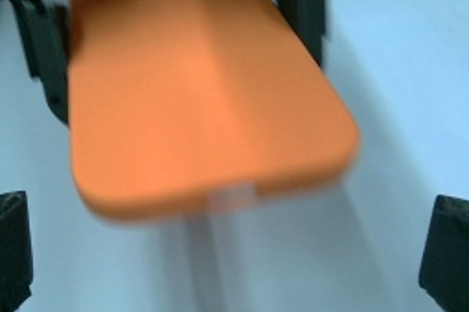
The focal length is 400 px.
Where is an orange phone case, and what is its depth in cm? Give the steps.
Location: (214, 125)
Opposite edges: (70, 92), (326, 80)
Apparent span = √((326 - 70)² + (92 - 80)²) = 256 px
Physical span ≈ 7.2 cm
Depth = focal length · physical span / apparent span = 400 · 7.2 / 256 = 11.2 cm
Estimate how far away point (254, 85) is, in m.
0.116
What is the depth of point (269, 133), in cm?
10.6
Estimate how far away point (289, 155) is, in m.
0.102
